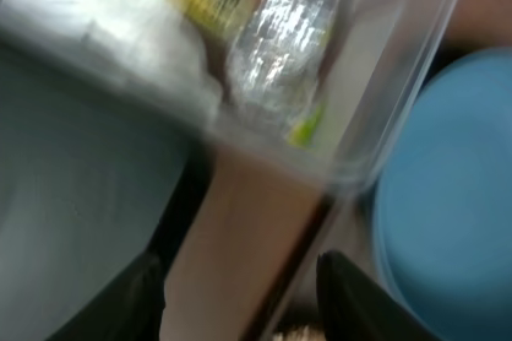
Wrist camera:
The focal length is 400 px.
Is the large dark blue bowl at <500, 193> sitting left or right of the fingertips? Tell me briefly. I'm going with right.
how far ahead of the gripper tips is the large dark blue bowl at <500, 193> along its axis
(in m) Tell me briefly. It's 0.188m.
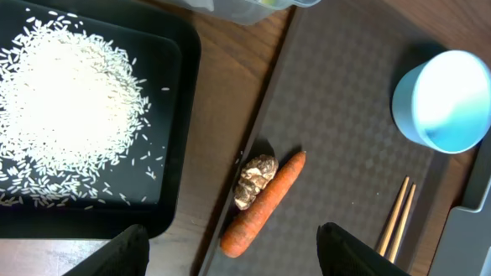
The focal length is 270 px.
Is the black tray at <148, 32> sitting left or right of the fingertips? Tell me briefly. I'm going with left.
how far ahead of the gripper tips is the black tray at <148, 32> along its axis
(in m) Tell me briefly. It's 0.191m.
